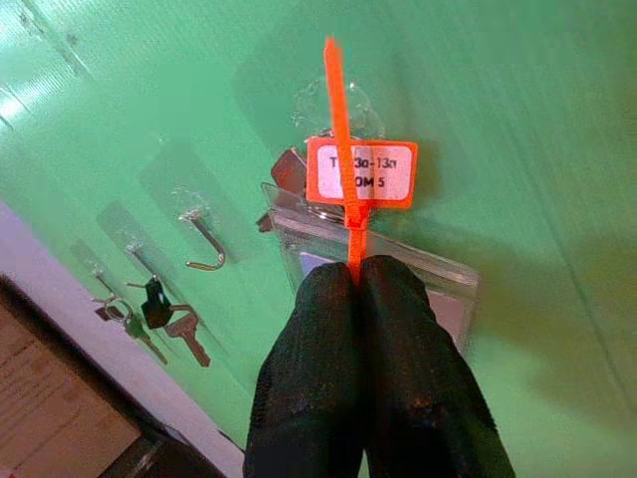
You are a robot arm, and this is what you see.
**How far away from the viewer does the point at (500, 28) sit?
A: 6.8 cm
B: 50.6 cm
C: 13.3 cm
D: 26.0 cm**
A: 6.8 cm

**Estimate the camera's range to the point at (471, 195).
A: 12.7 cm
B: 17.9 cm
C: 9.0 cm
D: 6.4 cm**
C: 9.0 cm

**What is the depth value of the point at (280, 233)?
A: 62.8 cm
B: 13.3 cm
C: 28.9 cm
D: 136.4 cm**
B: 13.3 cm

**If I'm looking through this camera, how far away is the point at (223, 375)?
A: 29.1 cm
B: 8.6 cm
C: 12.9 cm
D: 19.3 cm**
A: 29.1 cm

